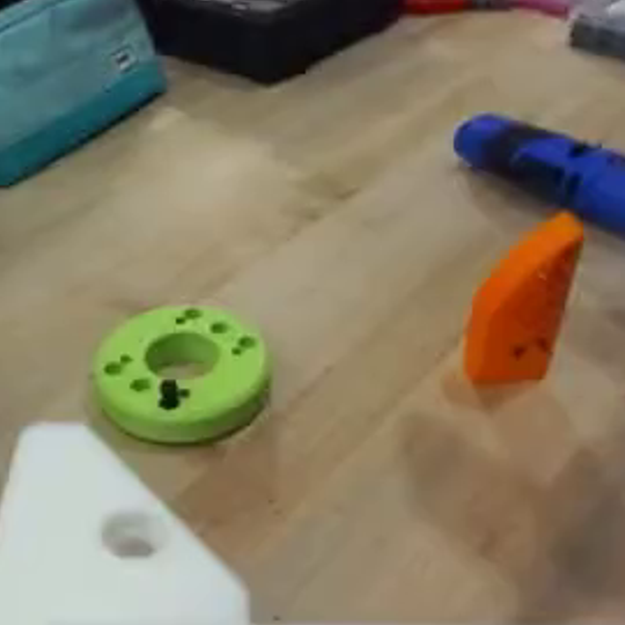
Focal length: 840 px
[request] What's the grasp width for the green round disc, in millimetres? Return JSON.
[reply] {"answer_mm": 86}
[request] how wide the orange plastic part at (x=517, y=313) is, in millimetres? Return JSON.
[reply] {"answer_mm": 41}
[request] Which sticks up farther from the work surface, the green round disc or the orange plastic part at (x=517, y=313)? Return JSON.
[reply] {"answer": "orange plastic part"}
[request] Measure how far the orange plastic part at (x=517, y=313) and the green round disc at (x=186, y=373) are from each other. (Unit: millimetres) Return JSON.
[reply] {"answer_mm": 168}
